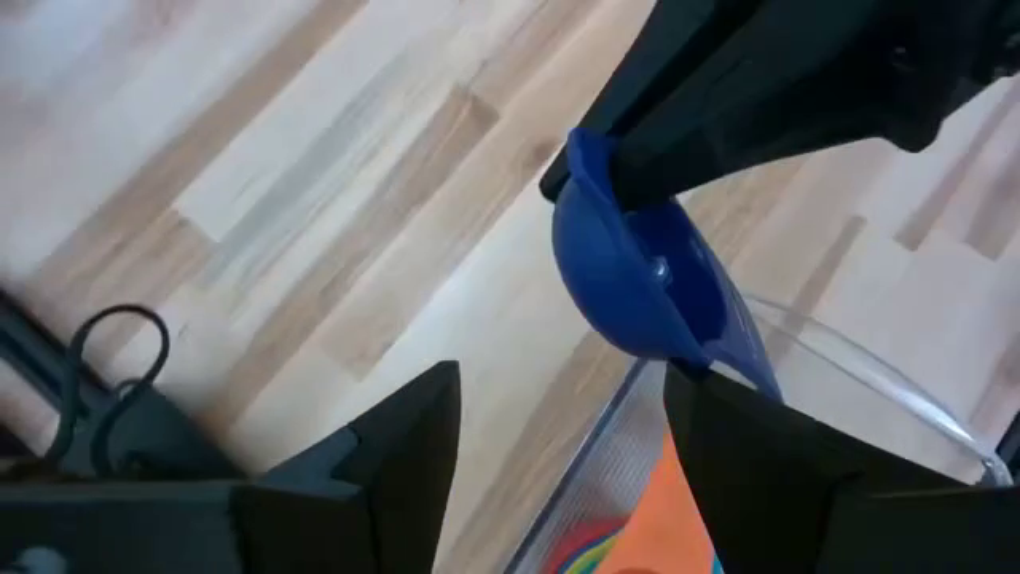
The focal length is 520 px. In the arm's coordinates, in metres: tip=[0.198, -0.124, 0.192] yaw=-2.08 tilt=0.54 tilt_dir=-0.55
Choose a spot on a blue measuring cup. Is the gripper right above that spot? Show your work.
Blue measuring cup: at (641, 287)
Where the gripper would land: (524, 390)
Gap right in the picture: about 0.014 m
Gap up in the picture: about 0.017 m
Picture right, in the arm's axes = (cos(yaw), sin(yaw)) = (cos(-2.08), sin(-2.08)) = (-0.487, -0.873)
Picture up, in the arm's axes = (-sin(yaw), cos(yaw)) = (0.873, -0.487)
Move = gap right * picture right + gap up * picture up = 0.014 * (-0.487, -0.873) + 0.017 * (0.873, -0.487) = (0.008, -0.021) m
Goal = tip + move = (0.198, -0.124) + (0.008, -0.021) = (0.206, -0.145) m
Distance to move = sqrt(0.008^2 + (-0.021)^2) = 0.022 m
Lined up (within 0.02 m)? 0.022 >= 0.02, so no
